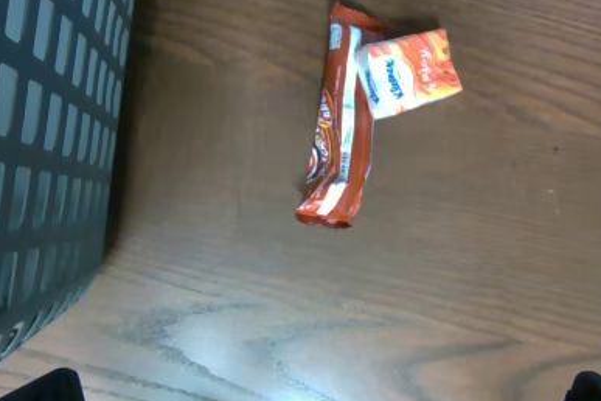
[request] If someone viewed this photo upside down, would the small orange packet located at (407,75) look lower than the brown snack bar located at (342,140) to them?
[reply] Yes.
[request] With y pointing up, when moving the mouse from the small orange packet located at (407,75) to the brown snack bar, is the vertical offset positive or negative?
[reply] Negative.
